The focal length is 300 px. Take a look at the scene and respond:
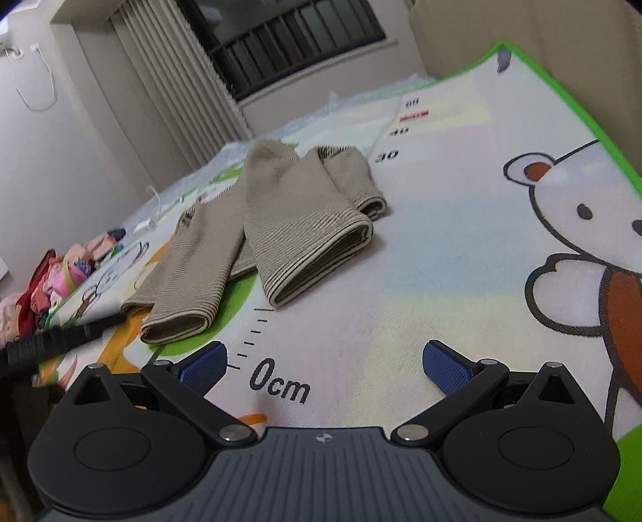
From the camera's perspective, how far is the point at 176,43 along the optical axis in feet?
5.552

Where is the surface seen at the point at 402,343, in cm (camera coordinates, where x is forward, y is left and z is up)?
(15.1, -4.3, -4.3)

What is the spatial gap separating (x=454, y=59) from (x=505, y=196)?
0.698 m

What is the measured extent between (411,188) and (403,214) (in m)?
0.045

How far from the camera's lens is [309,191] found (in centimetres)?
30.7

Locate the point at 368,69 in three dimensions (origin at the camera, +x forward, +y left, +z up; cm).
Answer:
(180.9, -33.2, 136.0)

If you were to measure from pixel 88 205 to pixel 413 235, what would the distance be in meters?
2.021

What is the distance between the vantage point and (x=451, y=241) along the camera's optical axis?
191 millimetres

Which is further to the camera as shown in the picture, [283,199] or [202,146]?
[202,146]

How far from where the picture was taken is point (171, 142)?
2203 mm

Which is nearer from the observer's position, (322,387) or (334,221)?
(322,387)

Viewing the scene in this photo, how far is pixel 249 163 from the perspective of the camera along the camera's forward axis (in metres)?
0.423

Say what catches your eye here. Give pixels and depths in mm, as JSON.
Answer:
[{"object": "sweater", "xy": [256, 225], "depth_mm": 299}]

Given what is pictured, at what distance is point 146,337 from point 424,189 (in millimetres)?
297

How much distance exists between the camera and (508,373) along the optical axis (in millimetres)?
74

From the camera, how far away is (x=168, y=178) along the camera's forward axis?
2.145 m

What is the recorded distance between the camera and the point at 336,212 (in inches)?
8.93

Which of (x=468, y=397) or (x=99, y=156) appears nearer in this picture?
(x=468, y=397)
